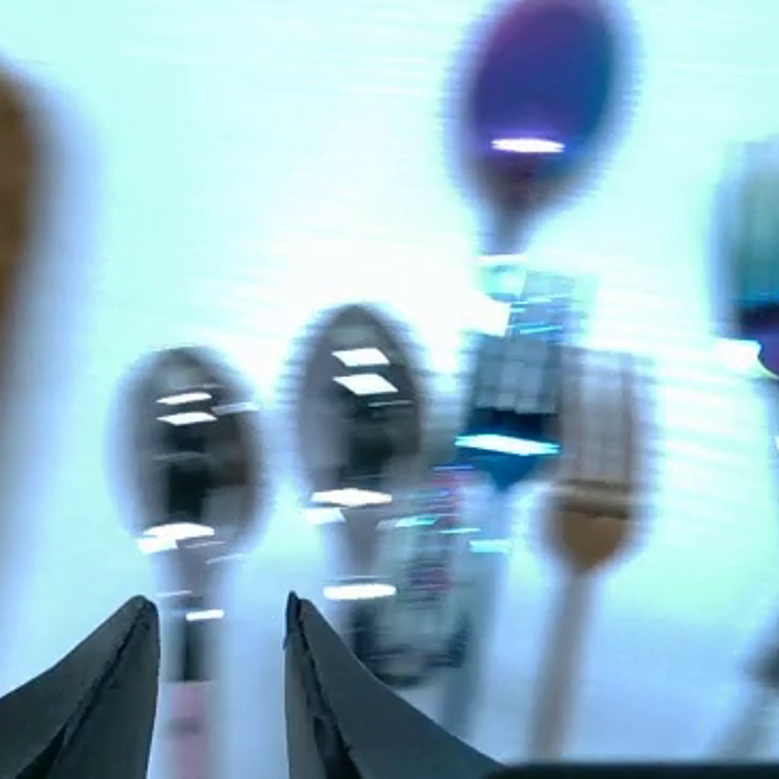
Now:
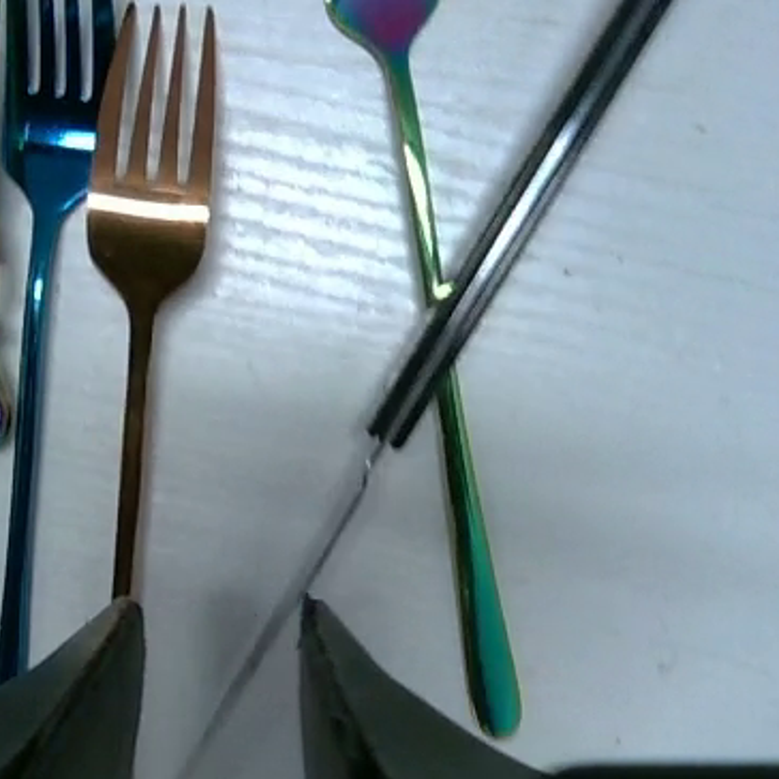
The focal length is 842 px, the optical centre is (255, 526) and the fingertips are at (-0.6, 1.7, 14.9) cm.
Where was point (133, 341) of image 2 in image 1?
[565, 595]
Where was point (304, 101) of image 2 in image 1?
[714, 421]
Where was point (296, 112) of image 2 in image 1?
[706, 429]
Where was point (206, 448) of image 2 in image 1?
[621, 682]
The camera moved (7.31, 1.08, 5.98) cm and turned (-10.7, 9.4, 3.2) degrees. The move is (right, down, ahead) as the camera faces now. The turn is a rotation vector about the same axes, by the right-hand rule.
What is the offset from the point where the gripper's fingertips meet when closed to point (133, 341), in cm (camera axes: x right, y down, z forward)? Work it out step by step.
Match in image 1: (565, 595)
Lens distortion: small
Corrected for the turn = (565, 595) rotated by (10.7, -9.4, -3.2) degrees = (415, 424)
Disparity in x = 415 - 133 = 282 px
Pixels from centre = 415 - 255 = 160 px
Depth = (focal length · move right - pixels from centre · move ahead) / disparity = (842 · 7.31 - 160 · 5.98) / 282 = (6155.02 - 956.8) / 282 = 5198.22 / 282 = 18.4 cm
Right of the camera = (x - centre x) · depth / focal length = (133 - 255) · 18.4 / 842 = -2.7 cm
Down from the camera = (y - centre y) · depth / focal length = (341 - 526) · 18.4 / 842 = -4.0 cm
From the fingertips = (right, down, depth) - fingertips = (-2.7, -4.0, 18.4) - (-0.6, 1.7, 14.9) = (-2.1, -5.7, 3.5) cm
Is that point where the fingertips would close? no
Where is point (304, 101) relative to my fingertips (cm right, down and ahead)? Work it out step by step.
Match in image 1: (714, 421)
Lens distortion: small
Corrected for the turn = (714, 421) rotated by (10.7, -9.4, -3.2) degrees = (553, 248)
Disparity in x = 553 - 304 = 249 px
Pixels from centre = 553 - 255 = 298 px
Depth = (focal length · move right - pixels from centre · move ahead) / disparity = (842 · 7.31 - 298 · 5.98) / 249 = (6155.02 - 1782.04) / 249 = 4372.98 / 249 = 17.6 cm
Right of the camera = (x - centre x) · depth / focal length = (304 - 255) · 17.6 / 842 = 1.0 cm
Down from the camera = (y - centre y) · depth / focal length = (101 - 526) · 17.6 / 842 = -8.9 cm
From the fingertips = (right, down, depth) - fingertips = (1.0, -8.9, 17.6) - (-0.6, 1.7, 14.9) = (1.6, -10.6, 2.7) cm
Is that point where the fingertips would close? no
